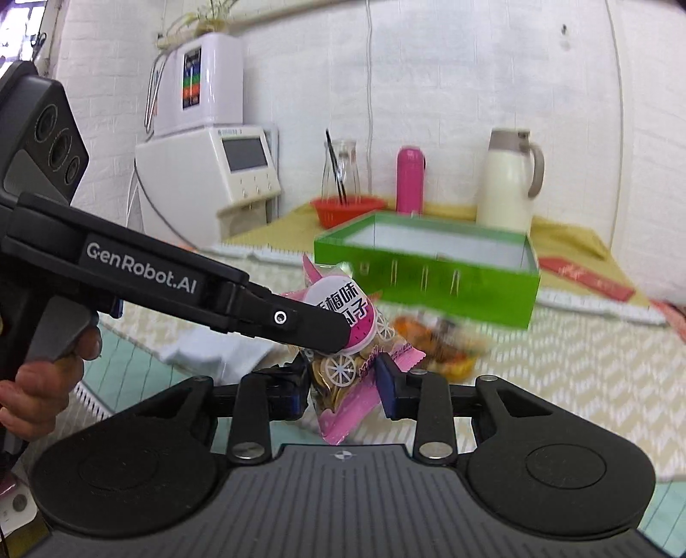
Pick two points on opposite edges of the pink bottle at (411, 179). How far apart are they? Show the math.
Actual size ≈ 6.1 cm
Edges: (396, 179), (423, 180)
Size in pixels = √((423 − 396)² + (180 − 179)²) = 27 px
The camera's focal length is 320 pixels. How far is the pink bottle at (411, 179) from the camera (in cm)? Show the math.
Depth = focal length × actual size / size in pixels = 320 × 6.1 / 27 = 72.3 cm
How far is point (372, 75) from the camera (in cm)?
71.2
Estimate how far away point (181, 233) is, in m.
0.855
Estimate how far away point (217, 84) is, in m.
0.688
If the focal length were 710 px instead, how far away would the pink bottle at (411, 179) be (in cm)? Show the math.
Depth = focal length × actual size / size in pixels = 710 × 6.1 / 27 = 160.4 cm
